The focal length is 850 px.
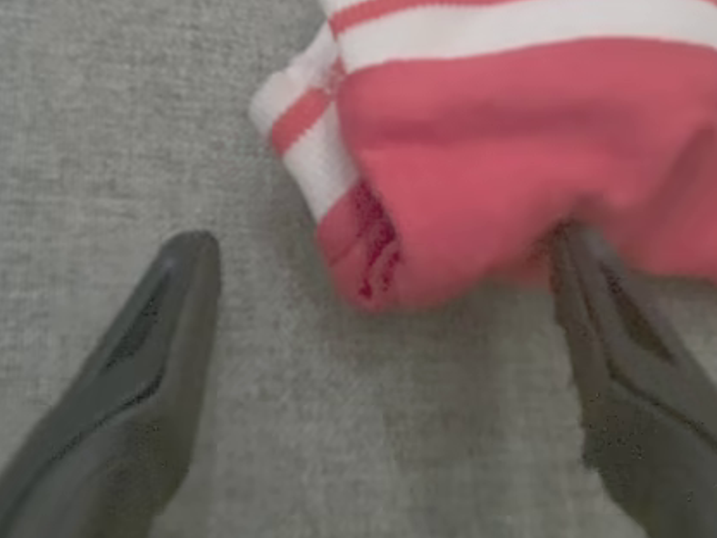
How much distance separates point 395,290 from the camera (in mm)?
101

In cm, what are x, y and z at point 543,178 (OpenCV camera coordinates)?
(2.3, -1.1, 10.2)

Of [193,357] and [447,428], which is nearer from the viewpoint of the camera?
[193,357]

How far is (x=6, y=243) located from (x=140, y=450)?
3.8cm

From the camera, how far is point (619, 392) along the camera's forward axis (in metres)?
0.08

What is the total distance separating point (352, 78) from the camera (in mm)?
98

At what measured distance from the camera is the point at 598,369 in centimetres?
8.4

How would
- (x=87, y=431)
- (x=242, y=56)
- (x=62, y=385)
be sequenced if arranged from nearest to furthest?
1. (x=87, y=431)
2. (x=62, y=385)
3. (x=242, y=56)

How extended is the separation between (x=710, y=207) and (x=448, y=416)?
0.173 ft

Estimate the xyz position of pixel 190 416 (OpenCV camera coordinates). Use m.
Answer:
(-0.017, 0.015, 0.087)

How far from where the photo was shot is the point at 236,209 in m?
0.11

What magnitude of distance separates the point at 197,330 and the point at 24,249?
2.7cm

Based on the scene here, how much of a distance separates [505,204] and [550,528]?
0.140ft

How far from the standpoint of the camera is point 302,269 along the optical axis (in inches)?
4.43

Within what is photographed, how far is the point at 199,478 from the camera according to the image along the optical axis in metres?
0.10

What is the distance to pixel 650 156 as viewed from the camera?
105 mm

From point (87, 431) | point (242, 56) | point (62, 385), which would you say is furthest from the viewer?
point (242, 56)

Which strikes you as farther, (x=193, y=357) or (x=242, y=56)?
(x=242, y=56)

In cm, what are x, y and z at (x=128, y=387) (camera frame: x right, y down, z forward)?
(-2.2, 1.1, 8.1)

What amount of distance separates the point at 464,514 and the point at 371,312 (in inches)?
1.09

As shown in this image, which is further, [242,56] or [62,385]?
[242,56]

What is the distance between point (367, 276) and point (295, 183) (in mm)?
21

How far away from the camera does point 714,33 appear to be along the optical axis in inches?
4.28
